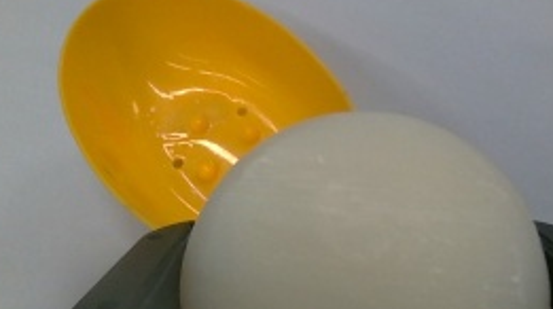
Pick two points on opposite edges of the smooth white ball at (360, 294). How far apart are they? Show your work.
Actual span ≈ 6.3 cm
Endpoints: (183, 294), (547, 294)
Span in the image = 547 − 183 = 364 px
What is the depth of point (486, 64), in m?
0.20
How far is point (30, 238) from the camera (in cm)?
20.1
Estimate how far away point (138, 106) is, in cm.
17.3
